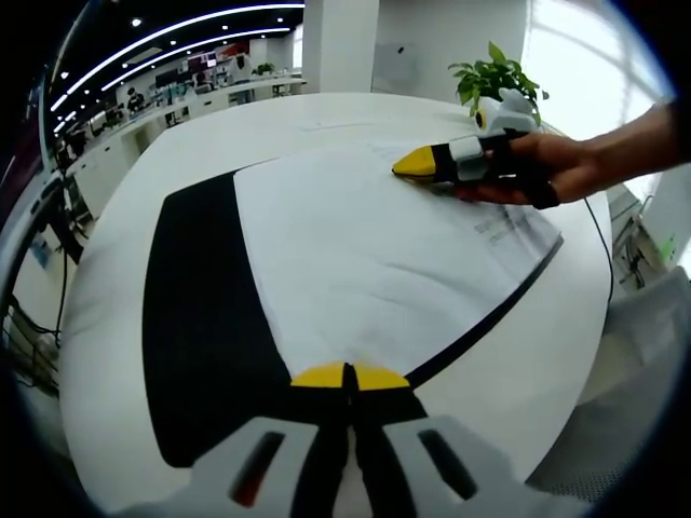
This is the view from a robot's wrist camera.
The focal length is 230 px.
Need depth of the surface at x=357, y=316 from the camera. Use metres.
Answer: 0.140 metres
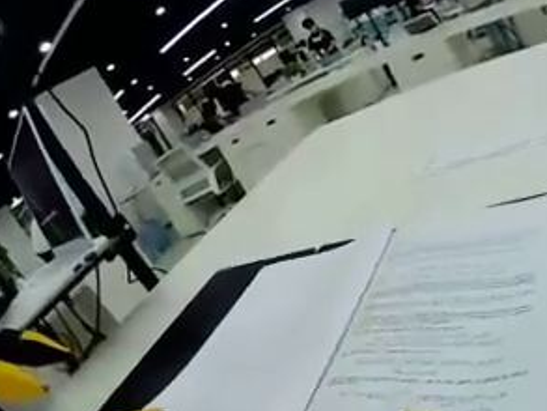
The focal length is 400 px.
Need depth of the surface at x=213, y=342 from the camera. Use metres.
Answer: 0.390 metres
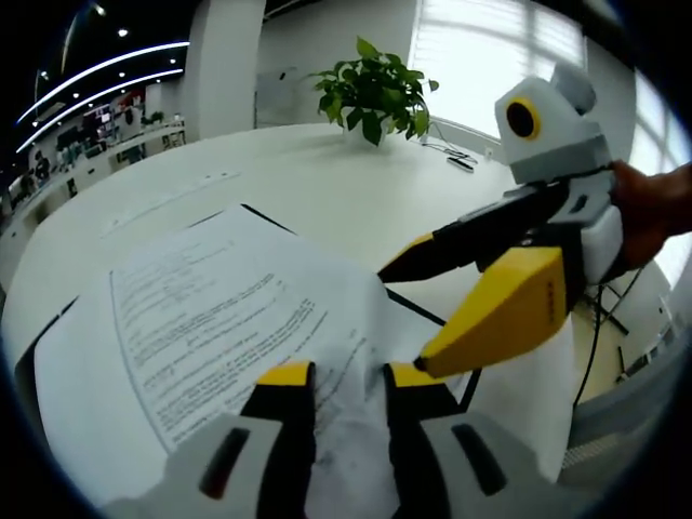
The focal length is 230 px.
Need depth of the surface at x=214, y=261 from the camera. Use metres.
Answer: 0.178 metres
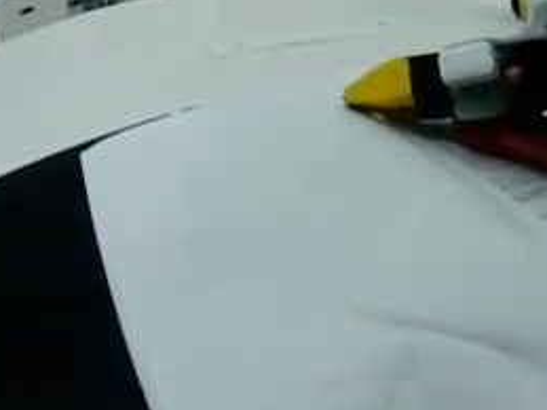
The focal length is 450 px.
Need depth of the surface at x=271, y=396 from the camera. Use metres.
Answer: 0.135 metres
